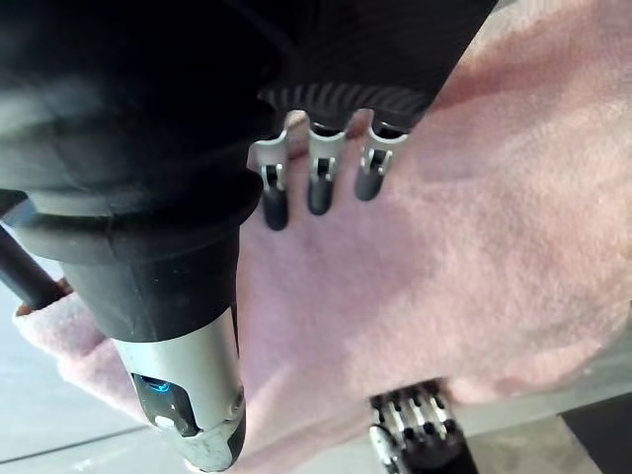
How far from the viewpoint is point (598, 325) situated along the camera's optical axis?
0.225 metres

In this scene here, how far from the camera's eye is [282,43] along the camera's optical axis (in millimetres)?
52

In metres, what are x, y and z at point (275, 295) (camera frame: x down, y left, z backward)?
(0.032, 0.022, -0.203)

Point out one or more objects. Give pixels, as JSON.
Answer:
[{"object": "towel", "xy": [474, 197]}]

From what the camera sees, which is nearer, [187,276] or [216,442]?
[187,276]

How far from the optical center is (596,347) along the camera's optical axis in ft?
0.819

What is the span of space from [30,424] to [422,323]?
0.390 metres

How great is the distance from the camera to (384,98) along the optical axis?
0.253ft

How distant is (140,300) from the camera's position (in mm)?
62

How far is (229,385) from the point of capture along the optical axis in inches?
3.56

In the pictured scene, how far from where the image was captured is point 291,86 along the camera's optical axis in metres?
0.066

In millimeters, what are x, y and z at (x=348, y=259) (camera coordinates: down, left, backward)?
(7, -26, -187)

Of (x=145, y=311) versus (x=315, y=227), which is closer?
(x=145, y=311)

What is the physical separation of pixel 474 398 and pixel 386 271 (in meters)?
0.218

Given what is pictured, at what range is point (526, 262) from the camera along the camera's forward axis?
0.195 m

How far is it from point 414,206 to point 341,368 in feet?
0.430

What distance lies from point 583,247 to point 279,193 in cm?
19.0

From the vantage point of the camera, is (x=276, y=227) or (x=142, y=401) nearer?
(x=142, y=401)
